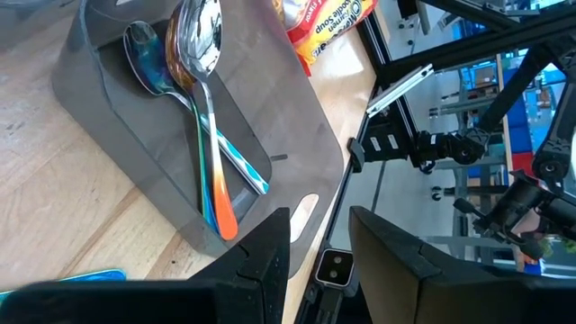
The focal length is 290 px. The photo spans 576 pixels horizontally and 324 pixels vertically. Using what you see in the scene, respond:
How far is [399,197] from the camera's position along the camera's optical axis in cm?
302.1

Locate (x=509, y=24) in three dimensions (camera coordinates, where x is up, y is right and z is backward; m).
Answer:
(0.220, 0.345, -0.453)

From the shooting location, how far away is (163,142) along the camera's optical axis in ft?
0.725

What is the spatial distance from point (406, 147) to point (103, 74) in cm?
65.4

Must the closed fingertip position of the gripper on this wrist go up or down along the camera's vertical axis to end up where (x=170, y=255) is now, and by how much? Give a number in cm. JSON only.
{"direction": "down", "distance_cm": 4.8}

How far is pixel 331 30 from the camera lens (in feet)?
1.180

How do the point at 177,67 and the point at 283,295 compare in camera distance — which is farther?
the point at 177,67

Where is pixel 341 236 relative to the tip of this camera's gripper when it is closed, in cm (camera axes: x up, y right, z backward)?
(-8.3, 6.3, -30.7)

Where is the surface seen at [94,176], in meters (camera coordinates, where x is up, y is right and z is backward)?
(-0.008, -0.124, -0.182)

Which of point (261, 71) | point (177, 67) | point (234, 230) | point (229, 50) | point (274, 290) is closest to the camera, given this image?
point (274, 290)

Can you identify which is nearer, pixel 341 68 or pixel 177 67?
pixel 177 67

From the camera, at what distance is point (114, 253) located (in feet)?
0.613

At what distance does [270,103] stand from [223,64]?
70 millimetres

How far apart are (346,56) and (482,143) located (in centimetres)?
38.7

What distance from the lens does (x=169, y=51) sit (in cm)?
20.7

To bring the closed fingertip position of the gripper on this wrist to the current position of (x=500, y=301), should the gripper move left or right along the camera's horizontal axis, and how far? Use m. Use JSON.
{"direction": "right", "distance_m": 0.018}

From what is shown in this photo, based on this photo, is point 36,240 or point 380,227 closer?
point 380,227

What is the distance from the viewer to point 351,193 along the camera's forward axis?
462 millimetres

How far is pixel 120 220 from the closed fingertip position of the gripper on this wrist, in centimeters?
14.9

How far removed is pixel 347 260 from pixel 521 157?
12.826ft

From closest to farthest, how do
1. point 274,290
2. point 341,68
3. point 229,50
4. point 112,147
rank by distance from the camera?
point 274,290, point 112,147, point 229,50, point 341,68

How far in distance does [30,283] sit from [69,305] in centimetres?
17.4

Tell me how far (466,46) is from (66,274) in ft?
2.005

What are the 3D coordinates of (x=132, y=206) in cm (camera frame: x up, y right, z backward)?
(-2.9, -10.8, -19.9)

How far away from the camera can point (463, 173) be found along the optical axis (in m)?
3.917

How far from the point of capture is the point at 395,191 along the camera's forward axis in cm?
294.4

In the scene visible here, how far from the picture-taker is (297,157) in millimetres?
355
